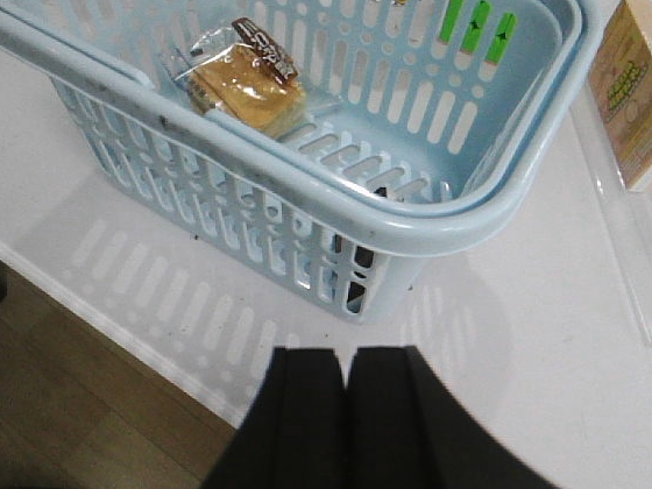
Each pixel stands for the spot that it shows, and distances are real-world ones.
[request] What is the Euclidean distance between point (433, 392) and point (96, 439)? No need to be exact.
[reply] 107 cm
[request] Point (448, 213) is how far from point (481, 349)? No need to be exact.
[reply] 20 cm
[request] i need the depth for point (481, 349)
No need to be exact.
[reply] 41 cm
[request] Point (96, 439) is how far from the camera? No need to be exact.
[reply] 102 cm
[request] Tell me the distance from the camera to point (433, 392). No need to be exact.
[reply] 9 cm
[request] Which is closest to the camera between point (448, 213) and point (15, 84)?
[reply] point (448, 213)
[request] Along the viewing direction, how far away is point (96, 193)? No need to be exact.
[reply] 45 cm
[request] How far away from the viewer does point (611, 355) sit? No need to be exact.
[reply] 42 cm
